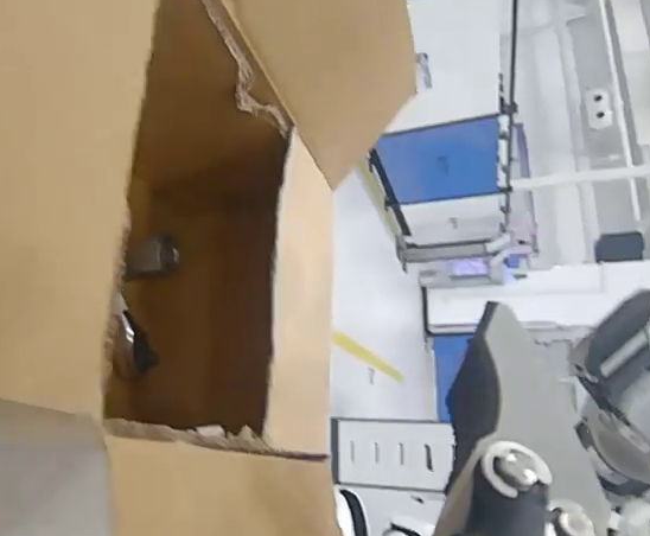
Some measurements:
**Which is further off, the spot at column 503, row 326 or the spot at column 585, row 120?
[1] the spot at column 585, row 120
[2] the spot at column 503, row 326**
[1]

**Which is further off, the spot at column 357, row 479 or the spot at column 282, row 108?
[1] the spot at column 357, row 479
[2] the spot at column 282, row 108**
[1]

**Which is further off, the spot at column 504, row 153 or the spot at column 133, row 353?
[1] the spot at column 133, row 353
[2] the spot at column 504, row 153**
[2]

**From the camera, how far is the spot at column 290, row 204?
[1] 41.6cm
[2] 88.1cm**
[1]

